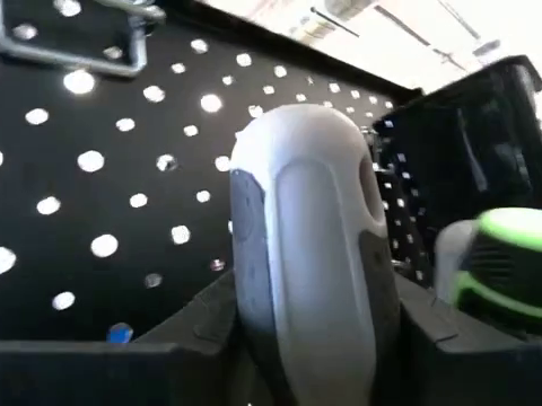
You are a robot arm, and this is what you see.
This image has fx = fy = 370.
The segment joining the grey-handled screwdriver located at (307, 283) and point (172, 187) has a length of 7.9 cm.
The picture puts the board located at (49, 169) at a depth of 10.1 cm.
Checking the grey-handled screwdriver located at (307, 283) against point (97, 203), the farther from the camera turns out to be point (97, 203).
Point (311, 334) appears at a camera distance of 6.4 cm.
